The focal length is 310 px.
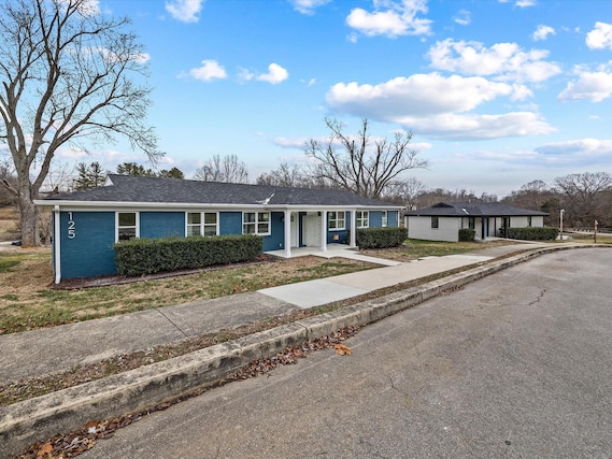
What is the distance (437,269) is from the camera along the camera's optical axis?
994 centimetres

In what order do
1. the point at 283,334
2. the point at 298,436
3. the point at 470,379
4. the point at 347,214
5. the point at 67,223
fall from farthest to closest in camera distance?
the point at 347,214 > the point at 67,223 > the point at 283,334 > the point at 470,379 > the point at 298,436

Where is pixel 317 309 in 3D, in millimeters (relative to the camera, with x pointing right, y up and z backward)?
(208, -1423, -5590)

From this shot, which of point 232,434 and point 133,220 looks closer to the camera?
point 232,434

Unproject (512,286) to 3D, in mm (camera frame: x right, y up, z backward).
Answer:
(5323, -1476, -8239)

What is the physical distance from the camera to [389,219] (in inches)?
807

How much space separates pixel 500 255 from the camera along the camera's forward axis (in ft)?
46.1

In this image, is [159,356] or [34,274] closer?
[159,356]

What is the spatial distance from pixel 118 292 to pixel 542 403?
25.5 feet

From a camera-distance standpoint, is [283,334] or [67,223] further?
[67,223]

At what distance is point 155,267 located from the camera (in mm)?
9336

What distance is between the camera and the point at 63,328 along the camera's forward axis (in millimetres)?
4642

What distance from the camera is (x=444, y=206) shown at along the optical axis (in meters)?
30.3

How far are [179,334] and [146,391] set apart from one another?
144 cm

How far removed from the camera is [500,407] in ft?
9.50

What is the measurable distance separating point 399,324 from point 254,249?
749 centimetres

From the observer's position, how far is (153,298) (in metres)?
6.55

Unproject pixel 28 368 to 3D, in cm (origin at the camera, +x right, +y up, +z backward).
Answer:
(-308, -154, -338)

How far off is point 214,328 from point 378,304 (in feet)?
9.35

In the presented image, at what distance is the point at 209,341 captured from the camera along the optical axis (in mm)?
4076

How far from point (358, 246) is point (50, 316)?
43.5ft

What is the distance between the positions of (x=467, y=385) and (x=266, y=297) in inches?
158

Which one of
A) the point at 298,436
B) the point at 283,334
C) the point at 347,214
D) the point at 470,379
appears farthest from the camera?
the point at 347,214
